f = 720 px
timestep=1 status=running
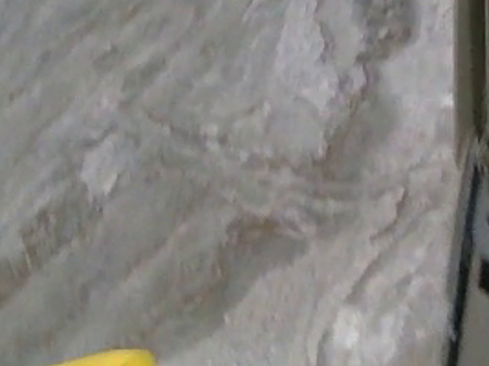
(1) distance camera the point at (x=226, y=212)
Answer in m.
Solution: Roughly 0.44 m.
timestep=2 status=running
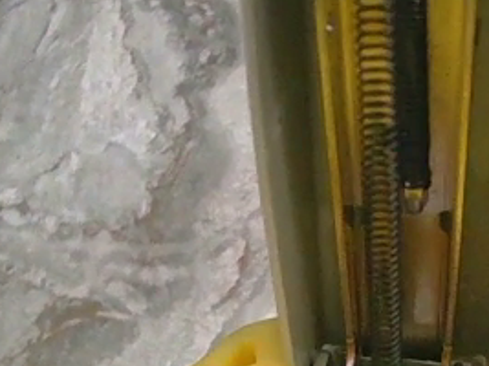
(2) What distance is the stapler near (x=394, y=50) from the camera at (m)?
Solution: Roughly 0.07 m.
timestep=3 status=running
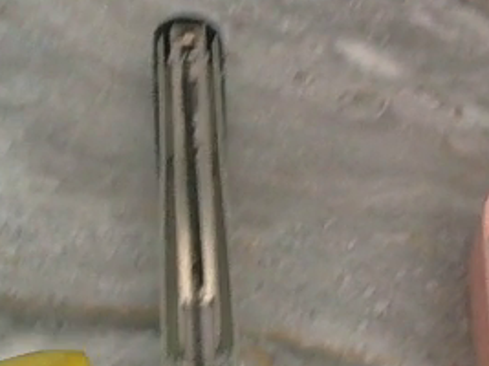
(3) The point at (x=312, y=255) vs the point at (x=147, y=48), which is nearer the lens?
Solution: The closer one is the point at (x=312, y=255).
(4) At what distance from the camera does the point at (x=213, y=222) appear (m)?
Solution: That's 0.26 m.
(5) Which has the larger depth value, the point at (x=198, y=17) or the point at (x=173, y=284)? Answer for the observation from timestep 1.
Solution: I'd go with the point at (x=198, y=17).
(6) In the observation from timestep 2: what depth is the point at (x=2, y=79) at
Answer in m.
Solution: Its depth is about 0.50 m.
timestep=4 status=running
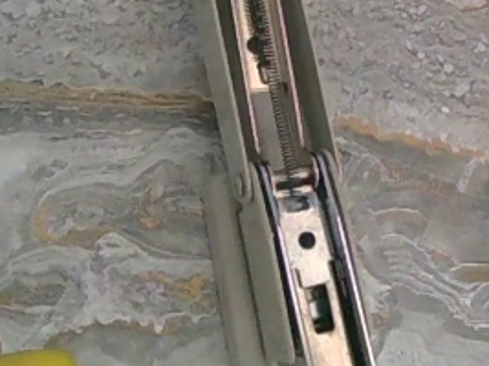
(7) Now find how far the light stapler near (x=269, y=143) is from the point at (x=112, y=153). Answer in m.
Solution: I get 0.04 m.
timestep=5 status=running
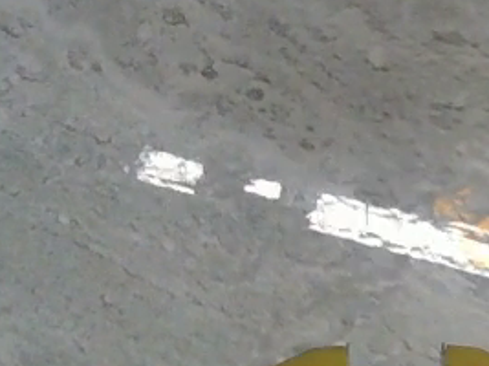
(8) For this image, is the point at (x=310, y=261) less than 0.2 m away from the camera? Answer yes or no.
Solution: Yes
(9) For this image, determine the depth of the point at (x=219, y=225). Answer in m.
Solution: Close to 0.13 m.
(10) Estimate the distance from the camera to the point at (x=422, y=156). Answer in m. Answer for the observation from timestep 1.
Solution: I'd estimate 0.43 m.
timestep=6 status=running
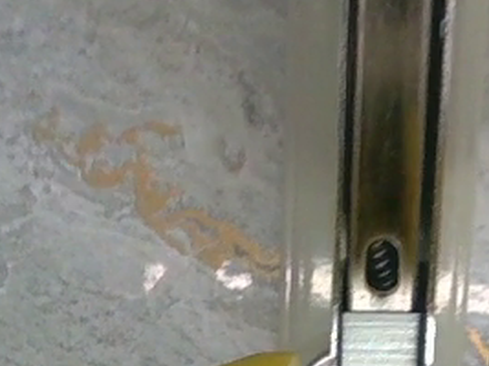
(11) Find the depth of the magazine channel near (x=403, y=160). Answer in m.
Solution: That's 0.10 m.
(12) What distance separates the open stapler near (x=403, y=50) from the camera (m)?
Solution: Approximately 0.09 m.
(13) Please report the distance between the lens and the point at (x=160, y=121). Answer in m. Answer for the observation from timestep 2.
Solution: I'd estimate 0.45 m.
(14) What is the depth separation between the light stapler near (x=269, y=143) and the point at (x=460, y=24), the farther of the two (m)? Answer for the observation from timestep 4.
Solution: Close to 0.04 m.
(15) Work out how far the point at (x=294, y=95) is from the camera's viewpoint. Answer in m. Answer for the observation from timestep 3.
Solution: It's about 0.32 m away.
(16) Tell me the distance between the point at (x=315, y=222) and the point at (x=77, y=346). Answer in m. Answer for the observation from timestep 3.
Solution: Somewhere around 0.10 m.
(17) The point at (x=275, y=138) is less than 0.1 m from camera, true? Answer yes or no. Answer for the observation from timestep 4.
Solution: No
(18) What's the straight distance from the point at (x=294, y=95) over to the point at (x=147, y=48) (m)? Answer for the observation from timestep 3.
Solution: roughly 0.07 m
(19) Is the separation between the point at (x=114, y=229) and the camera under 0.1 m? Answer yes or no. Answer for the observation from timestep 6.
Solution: No
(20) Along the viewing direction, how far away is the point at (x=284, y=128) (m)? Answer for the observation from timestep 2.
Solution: Around 0.07 m.
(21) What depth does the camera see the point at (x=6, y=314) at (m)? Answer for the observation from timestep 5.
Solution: 0.15 m from the camera.
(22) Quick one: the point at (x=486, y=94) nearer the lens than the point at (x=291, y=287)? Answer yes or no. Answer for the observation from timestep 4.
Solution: No
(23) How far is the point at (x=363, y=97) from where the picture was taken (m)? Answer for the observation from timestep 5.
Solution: Close to 0.12 m.
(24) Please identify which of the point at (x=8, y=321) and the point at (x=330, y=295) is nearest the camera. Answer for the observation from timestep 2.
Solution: The point at (x=330, y=295) is closer to the camera.
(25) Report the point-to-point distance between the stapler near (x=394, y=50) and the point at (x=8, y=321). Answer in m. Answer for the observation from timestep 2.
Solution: Best guess: 0.35 m.
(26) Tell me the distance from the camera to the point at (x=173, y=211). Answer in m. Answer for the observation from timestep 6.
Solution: Its depth is about 0.14 m.
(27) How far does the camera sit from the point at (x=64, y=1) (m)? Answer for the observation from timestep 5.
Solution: Around 0.12 m.
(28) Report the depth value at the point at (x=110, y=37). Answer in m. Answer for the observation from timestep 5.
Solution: It's roughly 0.12 m from the lens.
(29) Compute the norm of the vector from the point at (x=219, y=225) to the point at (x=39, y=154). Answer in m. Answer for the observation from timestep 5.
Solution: approx 0.03 m
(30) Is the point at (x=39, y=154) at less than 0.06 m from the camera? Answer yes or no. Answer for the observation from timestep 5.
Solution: No
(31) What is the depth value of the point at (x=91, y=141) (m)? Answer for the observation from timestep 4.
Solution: It's roughly 0.19 m from the lens.
